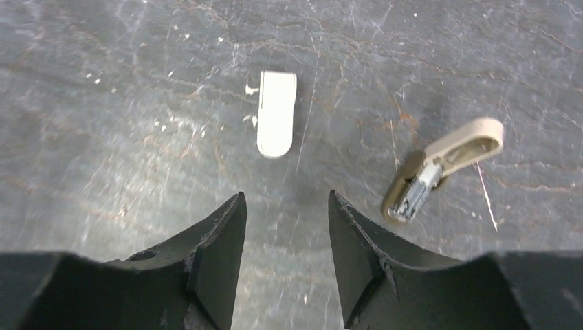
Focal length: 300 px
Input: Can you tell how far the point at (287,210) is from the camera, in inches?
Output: 9.8
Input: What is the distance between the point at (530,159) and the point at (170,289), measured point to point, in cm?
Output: 32.7
